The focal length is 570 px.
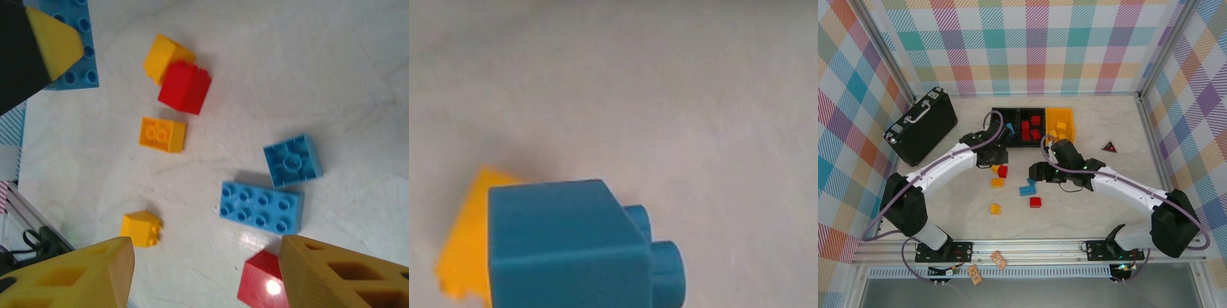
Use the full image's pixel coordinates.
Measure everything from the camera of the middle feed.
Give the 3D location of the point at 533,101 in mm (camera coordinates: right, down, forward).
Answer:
(-30, -19, 214)

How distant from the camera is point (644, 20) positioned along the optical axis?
8.72 inches

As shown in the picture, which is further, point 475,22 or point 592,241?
point 475,22

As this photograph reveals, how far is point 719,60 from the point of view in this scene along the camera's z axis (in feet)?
0.74

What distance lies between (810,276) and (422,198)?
15.1 centimetres

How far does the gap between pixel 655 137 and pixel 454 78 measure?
7.8 cm

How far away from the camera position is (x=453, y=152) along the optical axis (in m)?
0.21

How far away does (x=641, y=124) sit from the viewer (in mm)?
219

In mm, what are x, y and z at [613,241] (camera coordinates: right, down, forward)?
(0, 10, 66)

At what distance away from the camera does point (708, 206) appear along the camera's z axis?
0.22 m

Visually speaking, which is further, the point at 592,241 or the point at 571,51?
the point at 571,51

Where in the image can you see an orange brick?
(471, 251)

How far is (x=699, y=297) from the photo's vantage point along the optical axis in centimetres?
21.8

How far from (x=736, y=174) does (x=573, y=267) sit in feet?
0.55

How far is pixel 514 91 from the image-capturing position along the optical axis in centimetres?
21.3

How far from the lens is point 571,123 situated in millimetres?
215

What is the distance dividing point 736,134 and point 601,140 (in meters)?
0.05
